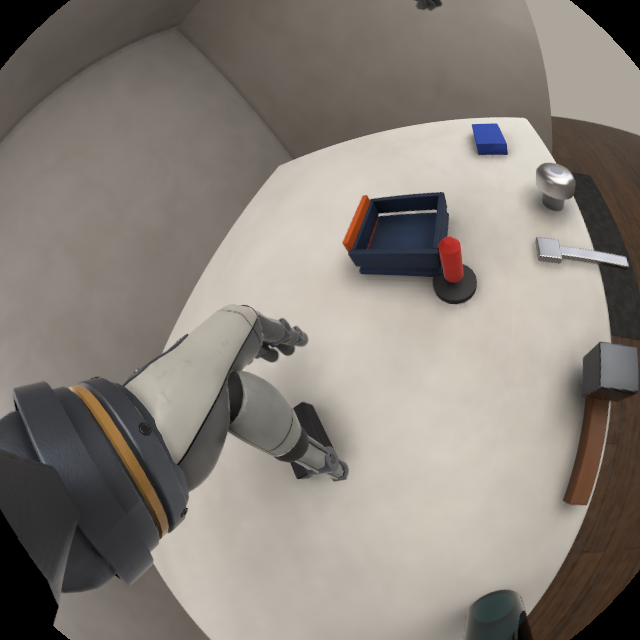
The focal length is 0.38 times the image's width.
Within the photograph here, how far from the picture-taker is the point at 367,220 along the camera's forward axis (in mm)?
306

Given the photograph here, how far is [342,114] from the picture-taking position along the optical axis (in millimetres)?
1548

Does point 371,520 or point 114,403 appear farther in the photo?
point 371,520

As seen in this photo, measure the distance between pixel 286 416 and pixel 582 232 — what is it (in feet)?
1.27

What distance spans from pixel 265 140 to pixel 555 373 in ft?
8.53

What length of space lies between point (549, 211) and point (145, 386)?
0.43 meters

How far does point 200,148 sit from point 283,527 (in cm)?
218.7

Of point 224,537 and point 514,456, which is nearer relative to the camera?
point 514,456

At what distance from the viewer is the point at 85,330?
40.15 inches

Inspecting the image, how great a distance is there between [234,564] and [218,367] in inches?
13.62

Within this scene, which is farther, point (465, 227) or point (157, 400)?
point (465, 227)

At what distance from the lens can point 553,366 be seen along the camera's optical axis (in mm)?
152

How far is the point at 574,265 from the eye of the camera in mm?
166

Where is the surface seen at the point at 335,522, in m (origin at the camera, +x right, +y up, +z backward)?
(0.016, -0.206, -0.189)

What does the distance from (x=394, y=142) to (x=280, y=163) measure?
2.06 m

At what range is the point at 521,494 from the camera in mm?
119

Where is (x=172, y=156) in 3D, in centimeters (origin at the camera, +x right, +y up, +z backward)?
(-107.5, 119.1, -127.5)

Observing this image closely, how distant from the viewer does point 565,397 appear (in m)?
0.13

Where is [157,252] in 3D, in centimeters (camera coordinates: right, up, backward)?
(-110.7, 46.0, -137.0)

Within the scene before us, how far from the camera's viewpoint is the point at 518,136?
0.919ft

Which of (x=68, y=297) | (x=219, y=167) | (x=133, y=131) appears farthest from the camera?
(x=219, y=167)

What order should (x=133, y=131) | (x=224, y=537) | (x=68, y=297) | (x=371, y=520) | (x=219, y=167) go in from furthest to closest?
(x=219, y=167)
(x=133, y=131)
(x=68, y=297)
(x=224, y=537)
(x=371, y=520)

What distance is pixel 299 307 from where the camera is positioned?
0.36 metres
